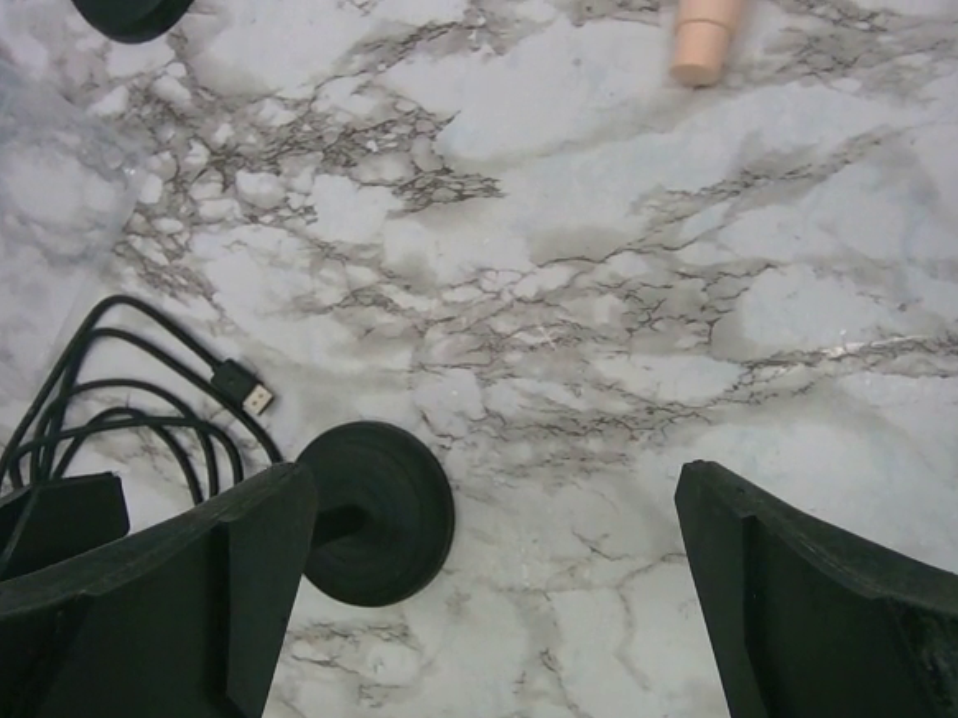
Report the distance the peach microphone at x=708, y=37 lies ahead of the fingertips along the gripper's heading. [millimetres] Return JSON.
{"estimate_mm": 249}
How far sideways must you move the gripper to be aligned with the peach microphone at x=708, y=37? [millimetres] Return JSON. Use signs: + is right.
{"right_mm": 98}
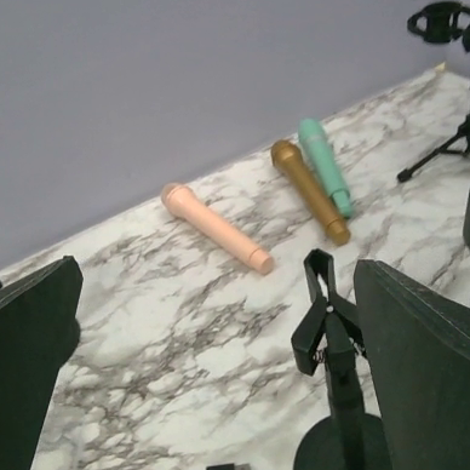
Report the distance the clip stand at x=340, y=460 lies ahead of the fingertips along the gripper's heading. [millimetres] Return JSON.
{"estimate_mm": 14}
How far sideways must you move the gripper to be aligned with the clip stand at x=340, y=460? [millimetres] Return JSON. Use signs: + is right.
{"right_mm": 92}
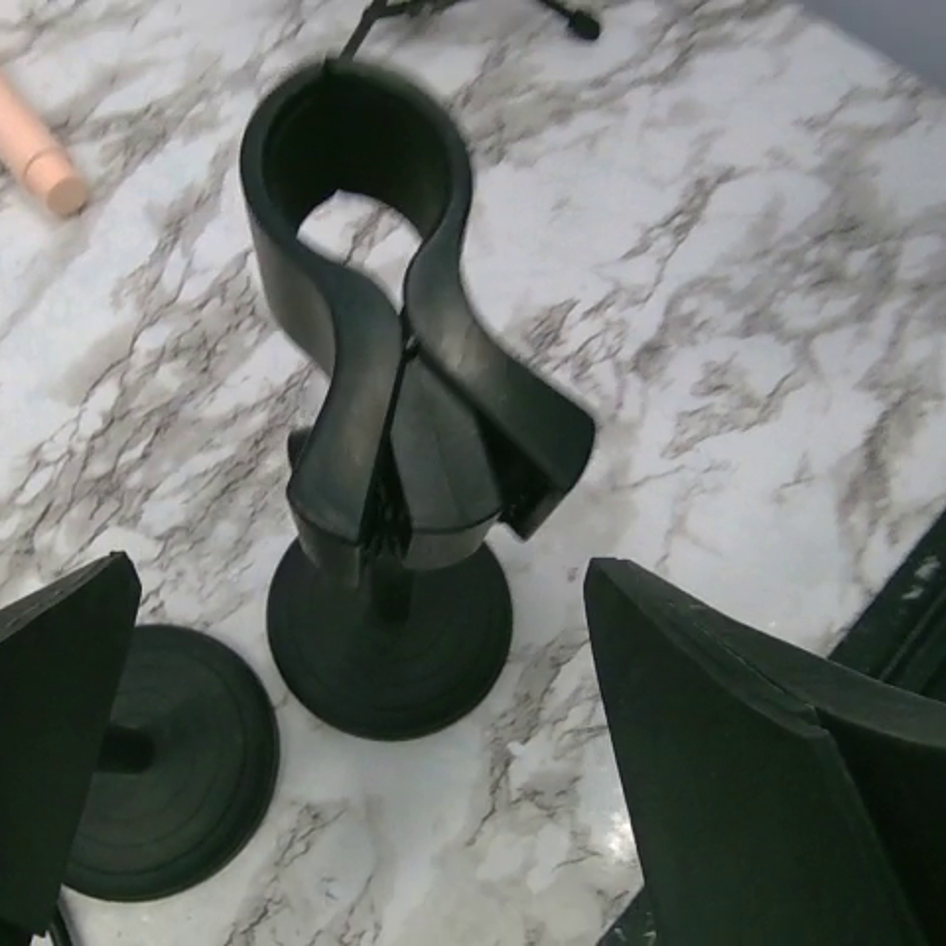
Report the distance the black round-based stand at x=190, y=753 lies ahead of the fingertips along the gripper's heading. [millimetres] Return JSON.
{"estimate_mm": 34}
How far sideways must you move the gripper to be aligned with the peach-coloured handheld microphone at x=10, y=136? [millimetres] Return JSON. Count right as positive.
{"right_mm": -208}
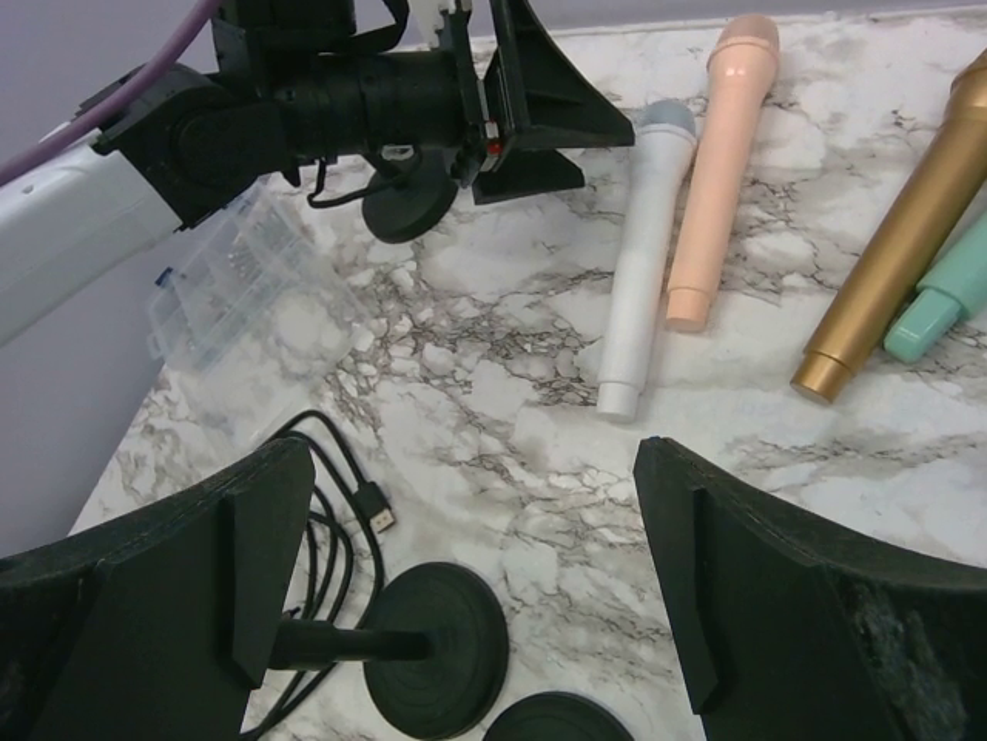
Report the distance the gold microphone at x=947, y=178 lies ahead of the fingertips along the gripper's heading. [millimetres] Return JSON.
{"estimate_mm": 211}
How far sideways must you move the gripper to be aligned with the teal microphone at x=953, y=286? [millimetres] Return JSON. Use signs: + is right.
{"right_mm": 245}
